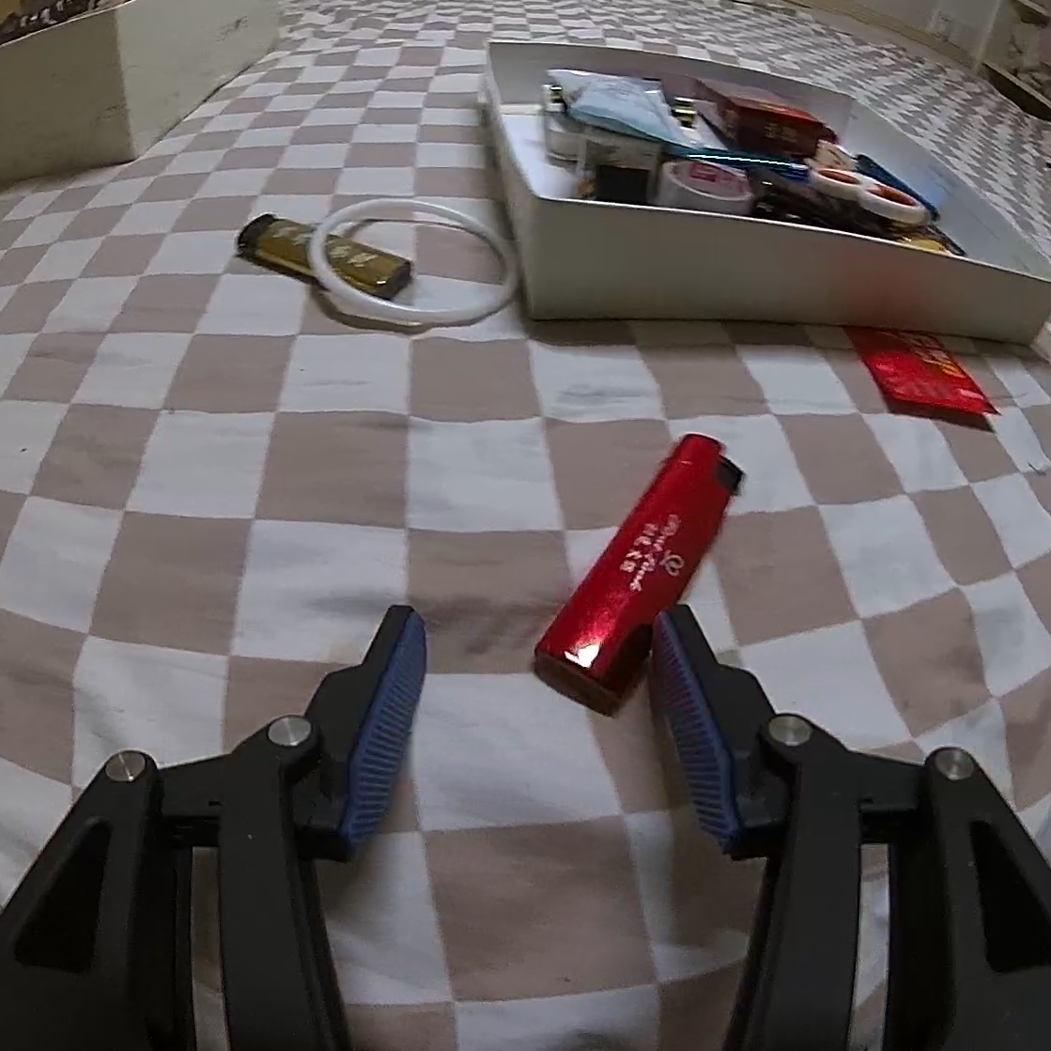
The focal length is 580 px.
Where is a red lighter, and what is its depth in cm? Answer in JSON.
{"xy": [589, 654], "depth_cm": 11.5}
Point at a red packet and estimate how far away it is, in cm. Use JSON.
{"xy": [913, 366], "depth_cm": 20.2}
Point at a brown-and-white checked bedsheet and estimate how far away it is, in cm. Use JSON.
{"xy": [104, 493], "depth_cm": 12.8}
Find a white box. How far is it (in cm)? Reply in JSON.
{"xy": [595, 260], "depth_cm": 18.4}
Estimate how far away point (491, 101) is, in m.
0.253
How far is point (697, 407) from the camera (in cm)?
18.0
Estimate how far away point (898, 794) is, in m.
0.063
